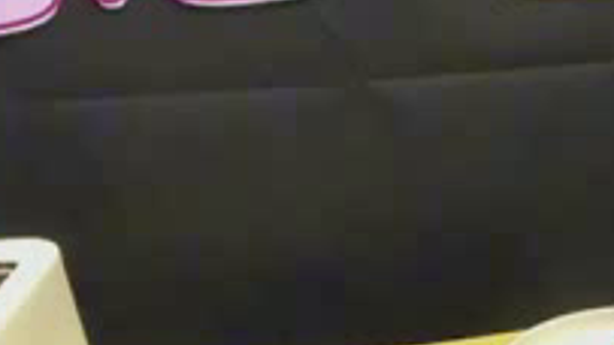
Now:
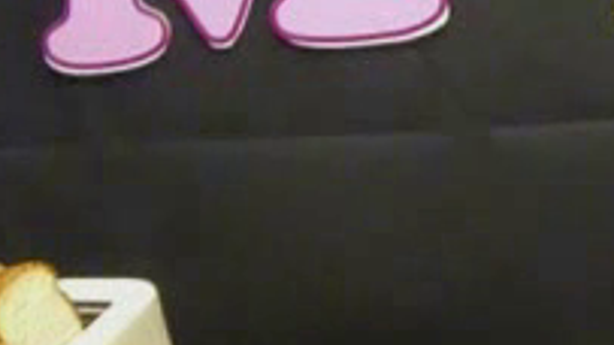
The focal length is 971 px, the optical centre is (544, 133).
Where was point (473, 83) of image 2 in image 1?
[356, 38]
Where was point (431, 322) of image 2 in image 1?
[318, 272]
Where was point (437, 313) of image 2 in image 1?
[324, 263]
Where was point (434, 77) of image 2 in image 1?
[318, 32]
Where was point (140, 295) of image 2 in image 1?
[44, 254]
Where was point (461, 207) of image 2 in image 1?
[345, 160]
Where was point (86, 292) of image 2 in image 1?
out of view
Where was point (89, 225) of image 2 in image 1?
out of view
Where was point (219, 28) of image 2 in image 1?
out of view
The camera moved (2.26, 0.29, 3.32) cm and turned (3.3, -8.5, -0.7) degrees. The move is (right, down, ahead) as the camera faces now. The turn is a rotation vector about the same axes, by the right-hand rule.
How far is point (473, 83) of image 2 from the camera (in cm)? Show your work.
In image 1: (356, 38)
Lens distortion: too large to triangulate
Depth by eye ≈ 84.0 cm
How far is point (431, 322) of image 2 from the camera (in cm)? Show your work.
In image 1: (318, 272)
Lens distortion: too large to triangulate
Depth by eye ≈ 86.6 cm
